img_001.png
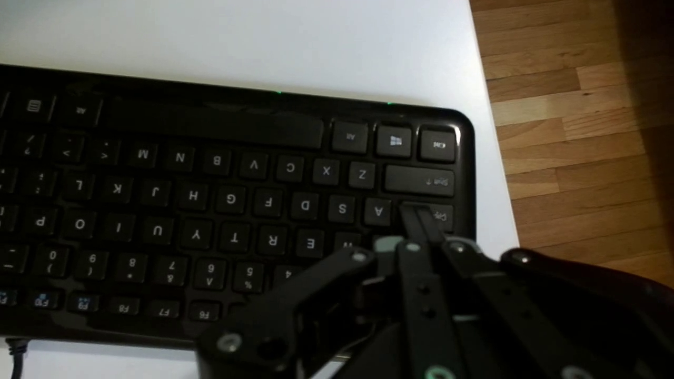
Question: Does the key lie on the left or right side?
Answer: left

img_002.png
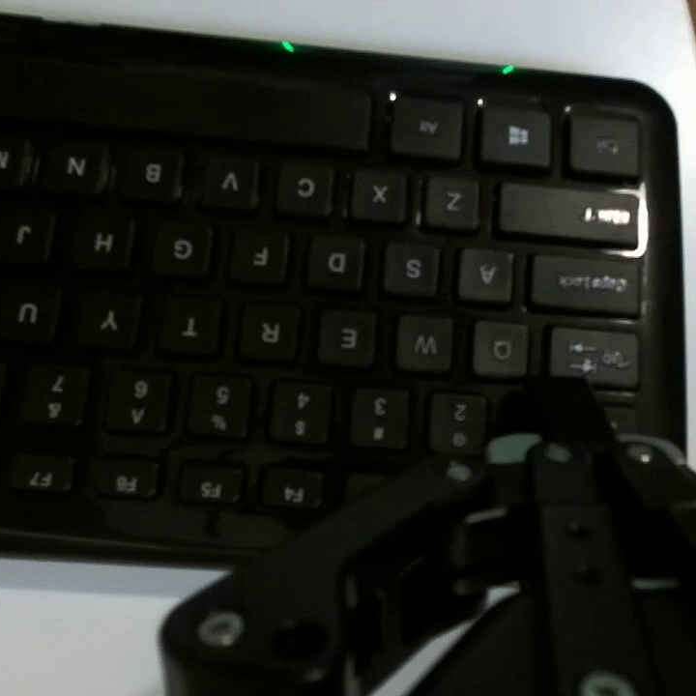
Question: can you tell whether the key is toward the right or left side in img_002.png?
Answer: left

